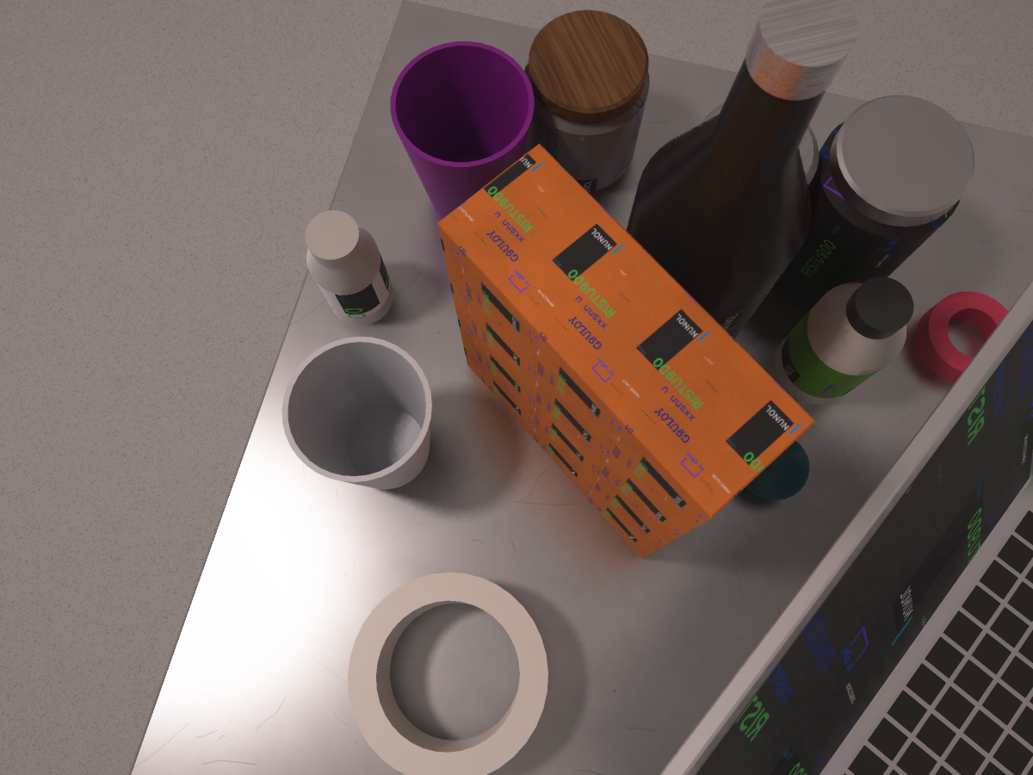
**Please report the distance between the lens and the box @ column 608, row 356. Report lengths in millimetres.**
Relative to the camera, the box @ column 608, row 356 sits at a depth of 337 mm.

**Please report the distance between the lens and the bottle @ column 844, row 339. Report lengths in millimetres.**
Relative to the camera, the bottle @ column 844, row 339 sits at a depth of 458 mm.

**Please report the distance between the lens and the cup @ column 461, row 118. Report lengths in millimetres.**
Relative to the camera, the cup @ column 461, row 118 sits at a depth of 549 mm.

